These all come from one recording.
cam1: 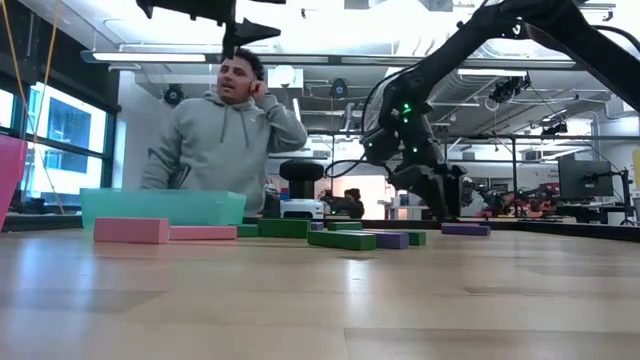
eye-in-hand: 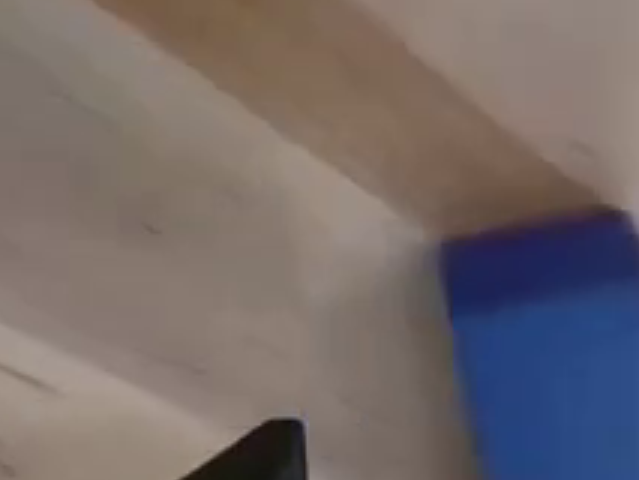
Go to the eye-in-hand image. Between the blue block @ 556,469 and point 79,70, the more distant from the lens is the blue block @ 556,469.
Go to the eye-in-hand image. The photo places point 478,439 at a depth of 129 millimetres.
